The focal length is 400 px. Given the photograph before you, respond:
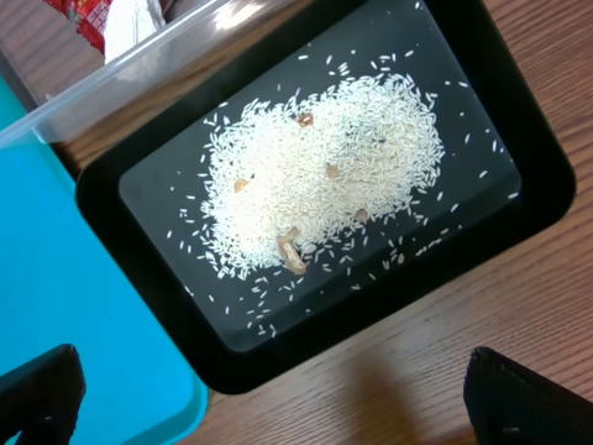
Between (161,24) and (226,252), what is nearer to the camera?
(161,24)

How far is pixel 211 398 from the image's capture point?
1.079ft

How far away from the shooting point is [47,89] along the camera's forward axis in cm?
27.9

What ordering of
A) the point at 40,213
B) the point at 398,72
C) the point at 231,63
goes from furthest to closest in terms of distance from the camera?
the point at 40,213 → the point at 398,72 → the point at 231,63

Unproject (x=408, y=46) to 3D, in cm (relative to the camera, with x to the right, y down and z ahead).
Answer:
(7.4, -11.7, 26.9)

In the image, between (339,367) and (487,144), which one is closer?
(487,144)

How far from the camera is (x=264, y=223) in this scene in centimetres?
29.1

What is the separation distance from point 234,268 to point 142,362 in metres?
0.11

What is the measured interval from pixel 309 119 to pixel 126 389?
0.863 feet

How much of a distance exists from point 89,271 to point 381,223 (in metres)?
0.23

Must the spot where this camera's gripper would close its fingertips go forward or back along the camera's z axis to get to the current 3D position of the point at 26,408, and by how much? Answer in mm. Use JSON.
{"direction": "back", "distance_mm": 23}

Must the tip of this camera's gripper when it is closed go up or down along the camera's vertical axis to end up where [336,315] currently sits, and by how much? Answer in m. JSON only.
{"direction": "down", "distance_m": 0.035}

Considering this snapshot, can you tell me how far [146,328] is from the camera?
31.3cm

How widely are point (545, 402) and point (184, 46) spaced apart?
225mm

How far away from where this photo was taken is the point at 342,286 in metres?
0.30

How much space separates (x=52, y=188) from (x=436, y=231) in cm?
28.7

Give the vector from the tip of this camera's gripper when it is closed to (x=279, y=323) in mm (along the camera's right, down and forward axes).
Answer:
(-7, 44, 216)

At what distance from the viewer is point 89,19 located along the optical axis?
0.819 feet

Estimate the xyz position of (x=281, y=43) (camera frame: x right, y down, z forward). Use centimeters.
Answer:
(-1.0, -11.5, 25.8)

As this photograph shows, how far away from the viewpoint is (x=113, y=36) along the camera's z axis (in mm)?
245

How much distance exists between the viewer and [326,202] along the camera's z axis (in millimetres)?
288

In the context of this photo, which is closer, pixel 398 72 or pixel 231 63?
pixel 231 63

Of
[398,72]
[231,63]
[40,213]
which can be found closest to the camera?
[231,63]

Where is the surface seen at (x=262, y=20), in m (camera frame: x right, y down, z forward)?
(-0.023, -0.136, 0.268)

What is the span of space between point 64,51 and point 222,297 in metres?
0.21

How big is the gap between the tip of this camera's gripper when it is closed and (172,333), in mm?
203

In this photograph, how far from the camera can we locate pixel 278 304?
30.8 centimetres
